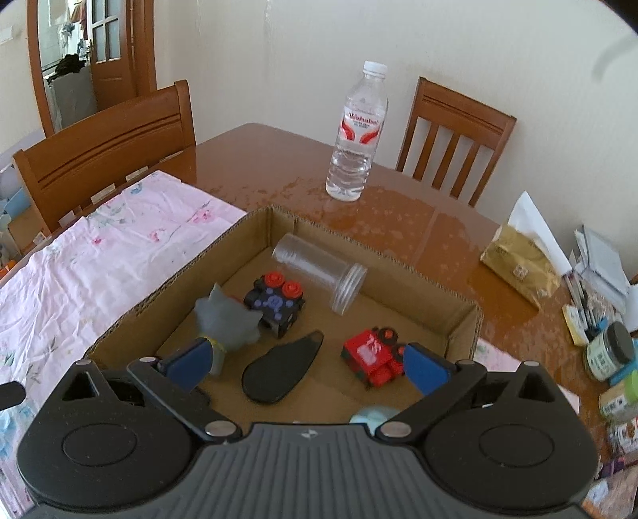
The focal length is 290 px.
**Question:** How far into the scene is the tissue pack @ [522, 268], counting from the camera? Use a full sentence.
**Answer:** The tissue pack @ [522, 268] sits 13.6 inches from the camera.

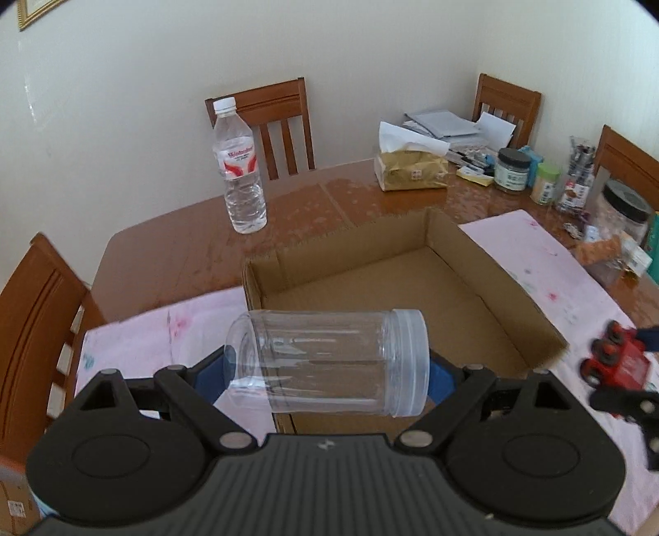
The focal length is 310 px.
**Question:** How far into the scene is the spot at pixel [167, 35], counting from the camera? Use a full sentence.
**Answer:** The spot at pixel [167, 35] sits 28.6 inches from the camera.

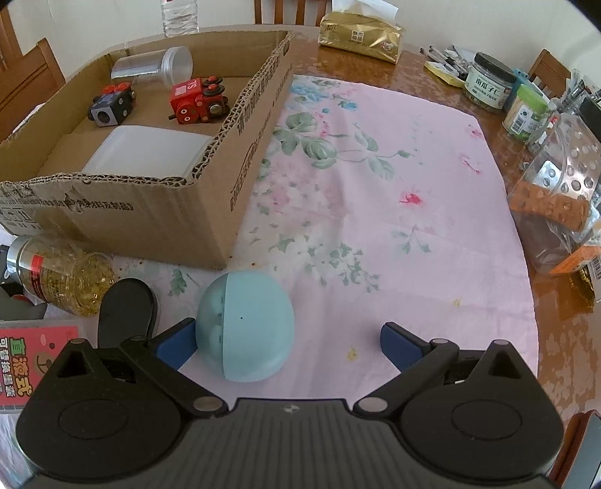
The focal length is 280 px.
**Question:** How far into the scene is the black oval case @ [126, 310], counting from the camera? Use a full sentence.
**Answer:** The black oval case @ [126, 310] sits 5.5 inches from the camera.

